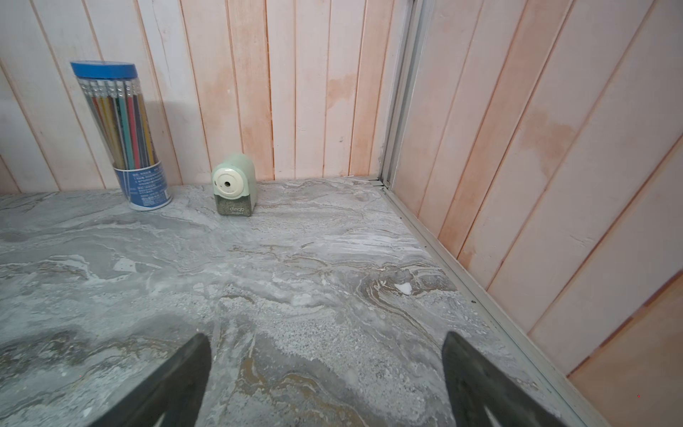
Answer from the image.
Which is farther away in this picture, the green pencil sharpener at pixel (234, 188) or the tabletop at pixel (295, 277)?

green pencil sharpener

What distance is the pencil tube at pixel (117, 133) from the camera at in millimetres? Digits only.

343

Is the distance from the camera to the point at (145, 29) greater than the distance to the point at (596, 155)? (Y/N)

Y

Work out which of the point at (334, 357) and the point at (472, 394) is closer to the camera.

point at (472, 394)

